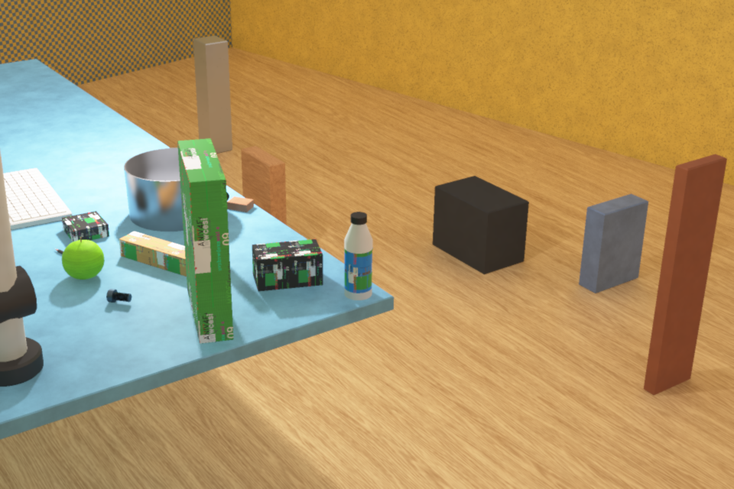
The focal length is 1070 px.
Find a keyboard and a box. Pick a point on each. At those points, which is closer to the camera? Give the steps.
Keyboard: pixel (32, 200), depth ≈ 235.1 cm
Box: pixel (206, 239), depth ≈ 175.9 cm
Comparison: 175.9 < 235.1
Closer: box
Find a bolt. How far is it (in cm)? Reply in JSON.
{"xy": [118, 296], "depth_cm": 195.7}
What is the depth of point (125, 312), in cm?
193.6
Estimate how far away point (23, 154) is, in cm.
265.4
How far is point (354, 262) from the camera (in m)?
1.955
